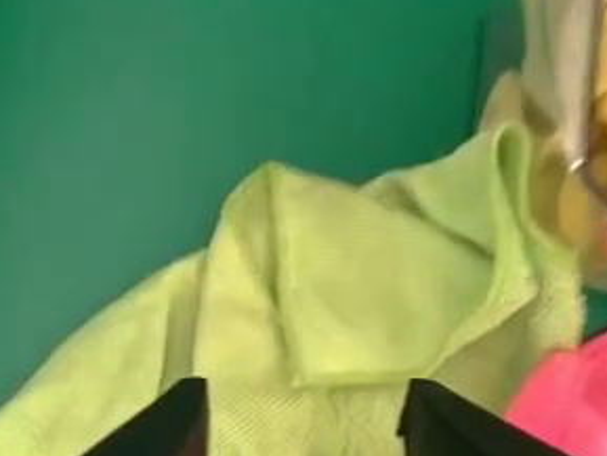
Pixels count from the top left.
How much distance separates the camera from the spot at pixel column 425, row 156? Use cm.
about 31.8 centimeters
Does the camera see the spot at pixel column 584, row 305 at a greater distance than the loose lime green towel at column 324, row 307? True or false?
true
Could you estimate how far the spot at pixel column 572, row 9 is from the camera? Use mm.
about 245 millimeters
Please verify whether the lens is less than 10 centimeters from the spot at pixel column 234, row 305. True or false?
false
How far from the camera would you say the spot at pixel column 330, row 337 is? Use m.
about 0.259 meters
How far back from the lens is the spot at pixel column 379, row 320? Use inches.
about 10.3 inches
